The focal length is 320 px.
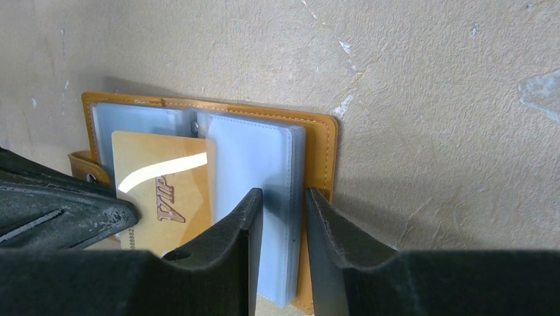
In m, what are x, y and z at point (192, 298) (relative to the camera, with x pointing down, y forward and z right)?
(0.022, 0.050, -0.014)

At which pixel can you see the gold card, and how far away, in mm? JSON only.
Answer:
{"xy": [162, 189], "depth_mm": 171}

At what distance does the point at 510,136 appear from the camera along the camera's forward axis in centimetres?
10.9

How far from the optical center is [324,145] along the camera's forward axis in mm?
142

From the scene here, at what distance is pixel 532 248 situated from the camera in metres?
0.11

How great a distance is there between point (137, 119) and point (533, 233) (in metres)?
0.19

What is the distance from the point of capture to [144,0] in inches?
6.96

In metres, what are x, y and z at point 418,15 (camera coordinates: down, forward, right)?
(-0.052, 0.114, 0.050)

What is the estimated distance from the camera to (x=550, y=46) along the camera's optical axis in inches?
3.86

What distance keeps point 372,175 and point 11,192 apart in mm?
171

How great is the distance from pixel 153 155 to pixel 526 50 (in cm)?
16.3

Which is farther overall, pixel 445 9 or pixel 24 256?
pixel 445 9

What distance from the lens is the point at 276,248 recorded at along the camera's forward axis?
155 millimetres

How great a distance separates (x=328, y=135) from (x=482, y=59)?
2.48 inches

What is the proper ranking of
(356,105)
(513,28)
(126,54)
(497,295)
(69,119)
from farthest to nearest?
(69,119) → (126,54) → (356,105) → (513,28) → (497,295)

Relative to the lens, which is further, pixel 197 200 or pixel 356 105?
pixel 197 200

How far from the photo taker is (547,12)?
9.7 centimetres

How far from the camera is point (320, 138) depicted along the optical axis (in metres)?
0.14
